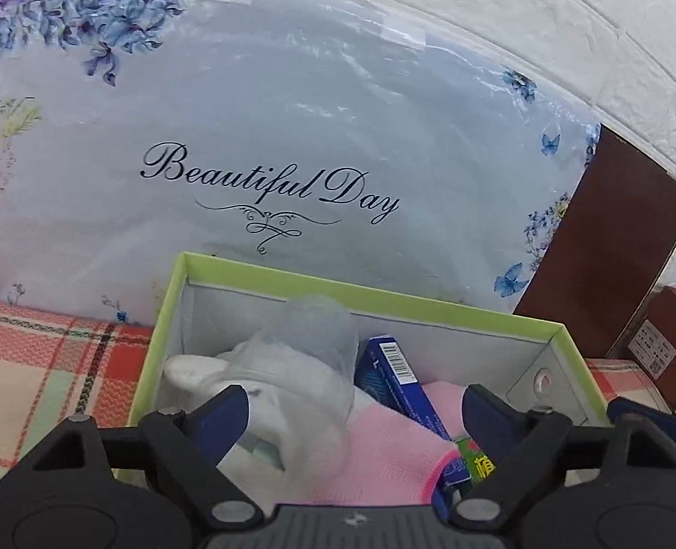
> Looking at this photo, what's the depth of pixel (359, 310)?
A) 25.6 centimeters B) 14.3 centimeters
A
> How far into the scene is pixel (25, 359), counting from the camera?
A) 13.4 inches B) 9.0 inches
B
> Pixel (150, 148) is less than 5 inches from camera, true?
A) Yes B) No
B
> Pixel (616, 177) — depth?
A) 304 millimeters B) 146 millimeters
A
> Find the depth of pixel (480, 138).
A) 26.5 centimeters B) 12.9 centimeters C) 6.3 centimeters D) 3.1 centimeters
A
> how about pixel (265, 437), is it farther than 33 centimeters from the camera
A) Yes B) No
B
